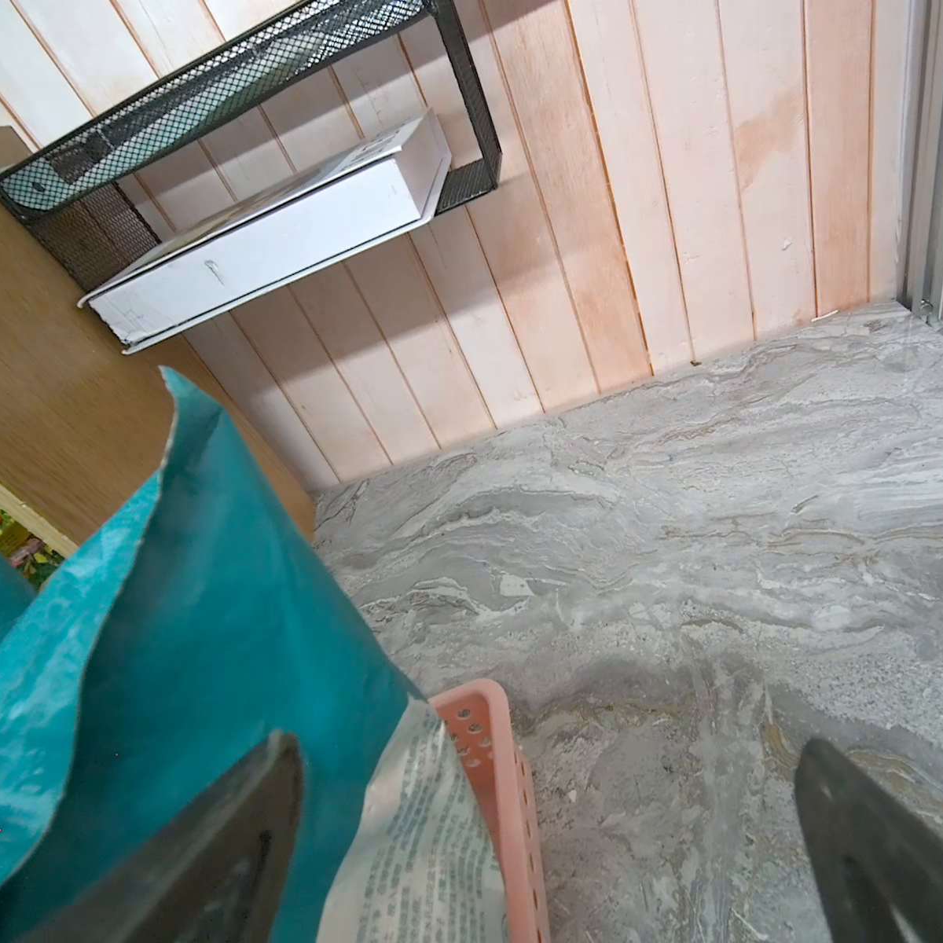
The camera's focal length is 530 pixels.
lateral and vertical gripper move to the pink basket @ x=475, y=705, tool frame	43 millimetres left, 161 millimetres down
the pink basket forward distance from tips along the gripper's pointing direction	150 millimetres
